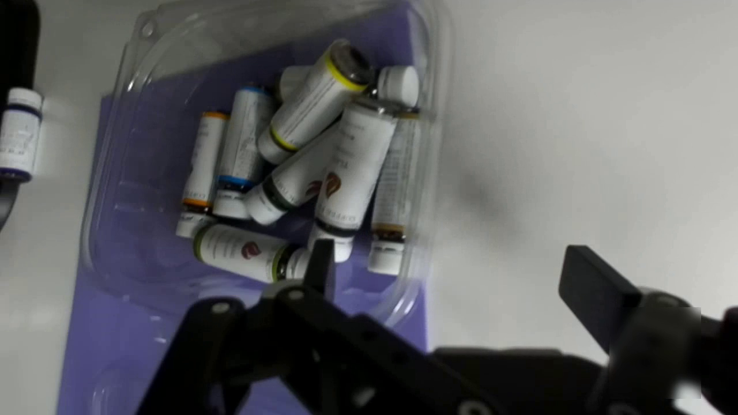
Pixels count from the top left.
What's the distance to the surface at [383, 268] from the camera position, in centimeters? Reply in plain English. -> 19.2 cm from the camera.
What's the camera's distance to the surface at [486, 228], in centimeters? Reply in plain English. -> 19.8 cm from the camera.
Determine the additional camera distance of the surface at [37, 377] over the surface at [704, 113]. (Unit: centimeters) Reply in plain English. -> The surface at [37, 377] is 13.7 cm farther back.
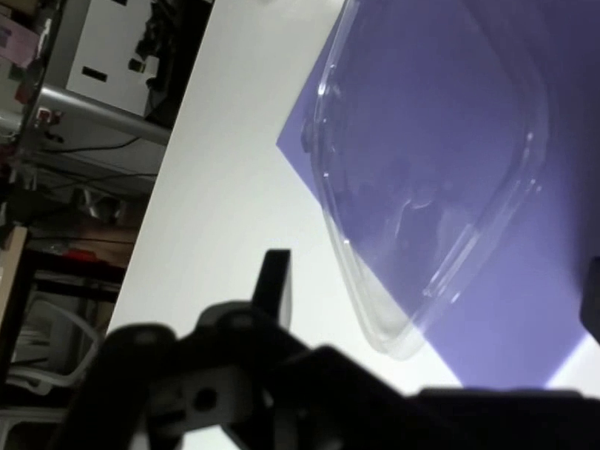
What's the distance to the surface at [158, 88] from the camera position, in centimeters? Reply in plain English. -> 177.4 cm from the camera.
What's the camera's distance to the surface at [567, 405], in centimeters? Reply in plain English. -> 9.3 cm from the camera.
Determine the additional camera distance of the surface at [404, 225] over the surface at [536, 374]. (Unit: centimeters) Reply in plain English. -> The surface at [404, 225] is 7.5 cm farther back.
